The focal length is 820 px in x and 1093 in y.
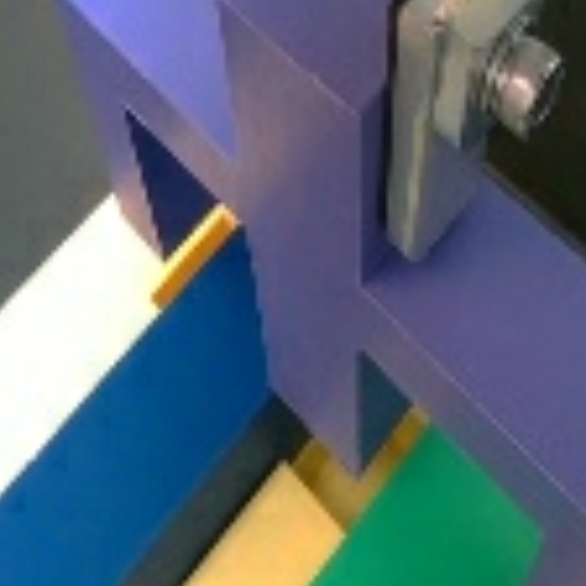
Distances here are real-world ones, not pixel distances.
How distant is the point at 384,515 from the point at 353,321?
0.051 m

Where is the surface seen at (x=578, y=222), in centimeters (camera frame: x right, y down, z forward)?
(10.9, -2.0, 31.1)

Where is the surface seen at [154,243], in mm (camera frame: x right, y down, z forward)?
(-40, -11, 235)

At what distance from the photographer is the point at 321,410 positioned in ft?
0.654

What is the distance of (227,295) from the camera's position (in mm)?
227

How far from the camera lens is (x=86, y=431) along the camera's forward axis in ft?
0.701

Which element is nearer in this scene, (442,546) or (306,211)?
(306,211)

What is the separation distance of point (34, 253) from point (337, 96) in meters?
0.248

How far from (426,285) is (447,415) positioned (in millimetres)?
19

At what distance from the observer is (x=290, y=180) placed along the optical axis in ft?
0.490

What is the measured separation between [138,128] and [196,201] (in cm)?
3.4

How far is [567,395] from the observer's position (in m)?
0.139

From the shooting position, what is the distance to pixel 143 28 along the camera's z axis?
184mm

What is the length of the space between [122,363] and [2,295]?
138mm

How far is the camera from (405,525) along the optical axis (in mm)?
194

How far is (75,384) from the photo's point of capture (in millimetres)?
253

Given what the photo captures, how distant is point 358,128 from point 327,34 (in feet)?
0.047

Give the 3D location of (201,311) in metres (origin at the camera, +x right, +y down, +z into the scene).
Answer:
(-0.025, 0.004, 0.225)

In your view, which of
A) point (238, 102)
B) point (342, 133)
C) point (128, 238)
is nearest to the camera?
point (342, 133)

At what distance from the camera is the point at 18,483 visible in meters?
0.210

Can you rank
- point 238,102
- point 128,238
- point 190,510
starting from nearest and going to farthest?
1. point 238,102
2. point 190,510
3. point 128,238

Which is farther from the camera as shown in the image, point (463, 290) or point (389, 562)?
point (389, 562)
